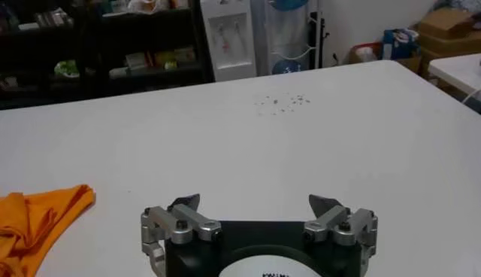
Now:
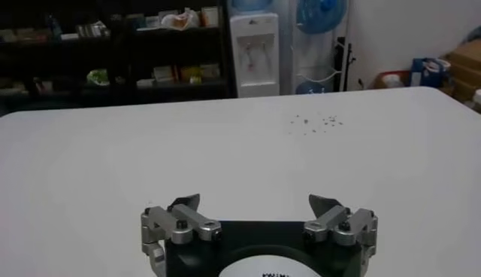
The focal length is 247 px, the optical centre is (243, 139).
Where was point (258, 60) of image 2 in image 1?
[233, 41]
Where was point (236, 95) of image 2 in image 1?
[213, 79]
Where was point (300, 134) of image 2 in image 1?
[270, 114]
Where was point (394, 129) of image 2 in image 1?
[356, 103]
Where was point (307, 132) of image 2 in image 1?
[277, 112]
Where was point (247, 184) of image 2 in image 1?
[221, 165]
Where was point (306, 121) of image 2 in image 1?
[275, 101]
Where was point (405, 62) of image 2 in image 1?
[377, 33]
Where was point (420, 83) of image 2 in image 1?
[391, 54]
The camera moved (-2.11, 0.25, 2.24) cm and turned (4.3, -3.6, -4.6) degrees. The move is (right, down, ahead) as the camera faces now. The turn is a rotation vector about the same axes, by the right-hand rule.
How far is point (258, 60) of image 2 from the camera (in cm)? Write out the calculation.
Match in image 1: (233, 41)
Lens distortion: small
With the camera's turn undone = (233, 41) rotated by (-4.3, 3.6, 4.6) degrees = (256, 62)
Parallax in x = 256 - 258 = -2 px, too small to triangulate
Depth by eye ~ 163.6 cm
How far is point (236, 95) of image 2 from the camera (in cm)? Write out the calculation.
Match in image 1: (213, 79)
Lens distortion: small
With the camera's turn undone = (213, 79) rotated by (-4.3, 3.6, 4.6) degrees = (233, 97)
Parallax in x = 233 - 236 = -3 px, too small to triangulate
Depth by eye ~ 177.2 cm
